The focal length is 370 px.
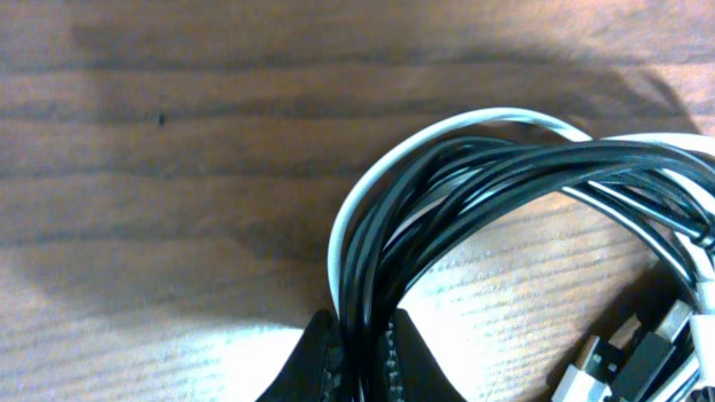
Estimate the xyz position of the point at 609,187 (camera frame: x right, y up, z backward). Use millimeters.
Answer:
(67, 4, -97)

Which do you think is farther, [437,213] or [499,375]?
[499,375]

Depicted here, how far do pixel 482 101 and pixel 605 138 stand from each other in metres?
0.038

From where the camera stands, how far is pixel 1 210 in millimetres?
78

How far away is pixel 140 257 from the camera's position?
8.6 cm

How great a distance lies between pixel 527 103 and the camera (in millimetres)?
92

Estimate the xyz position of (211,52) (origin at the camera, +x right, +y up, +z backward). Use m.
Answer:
(-0.030, 0.031, -0.077)

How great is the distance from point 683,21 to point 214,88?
0.382 ft

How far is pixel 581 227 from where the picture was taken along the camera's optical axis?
0.104 meters

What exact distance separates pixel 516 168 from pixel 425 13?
0.042 meters

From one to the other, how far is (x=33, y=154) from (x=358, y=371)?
8.4 centimetres

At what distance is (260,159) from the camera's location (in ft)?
0.277

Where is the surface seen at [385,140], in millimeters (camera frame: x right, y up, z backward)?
(7, 14, -88)

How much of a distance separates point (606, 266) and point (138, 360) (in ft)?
0.436

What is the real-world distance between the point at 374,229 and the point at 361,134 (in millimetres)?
23

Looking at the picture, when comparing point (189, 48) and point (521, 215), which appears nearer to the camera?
point (189, 48)

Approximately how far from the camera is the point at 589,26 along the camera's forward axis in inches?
3.50

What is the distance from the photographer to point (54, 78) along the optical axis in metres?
0.073

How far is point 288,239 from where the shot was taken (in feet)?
0.299

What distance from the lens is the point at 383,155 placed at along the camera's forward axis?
8.9 centimetres
